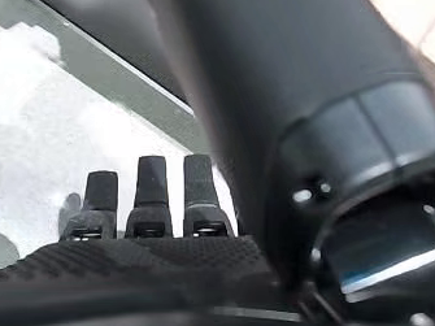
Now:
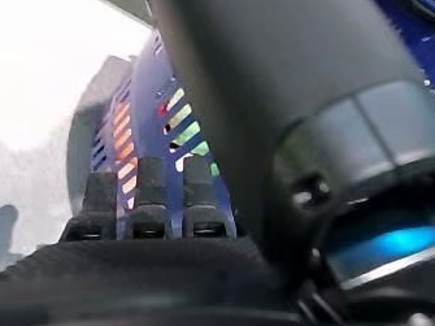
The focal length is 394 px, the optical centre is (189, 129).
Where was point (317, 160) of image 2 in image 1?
on the gripper
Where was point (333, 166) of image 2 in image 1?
on the gripper
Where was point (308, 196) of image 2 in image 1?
on the gripper
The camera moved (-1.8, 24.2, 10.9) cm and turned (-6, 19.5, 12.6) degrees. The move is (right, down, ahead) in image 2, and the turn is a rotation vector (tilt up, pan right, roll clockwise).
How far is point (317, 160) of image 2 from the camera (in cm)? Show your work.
In image 1: it moves with the camera, so can't triangulate
Estimated depth ≈ 5.5 cm
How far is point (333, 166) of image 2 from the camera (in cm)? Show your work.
In image 1: it moves with the camera, so can't triangulate
Estimated depth ≈ 5.4 cm
